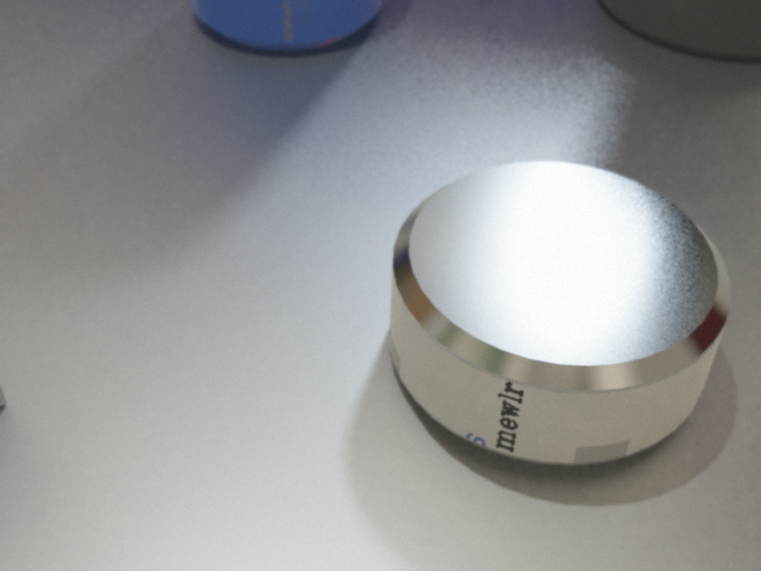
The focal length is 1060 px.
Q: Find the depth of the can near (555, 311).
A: 25.1 cm.
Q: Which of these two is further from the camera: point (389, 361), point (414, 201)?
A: Point (414, 201).
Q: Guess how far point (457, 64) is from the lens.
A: 39.9 cm.
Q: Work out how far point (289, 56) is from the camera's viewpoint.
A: 40.0 cm.
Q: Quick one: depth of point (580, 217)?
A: 27.7 cm.
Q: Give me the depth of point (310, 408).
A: 27.3 cm.
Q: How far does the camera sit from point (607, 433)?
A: 25.0 cm.
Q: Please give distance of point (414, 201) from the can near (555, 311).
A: 9.7 cm.
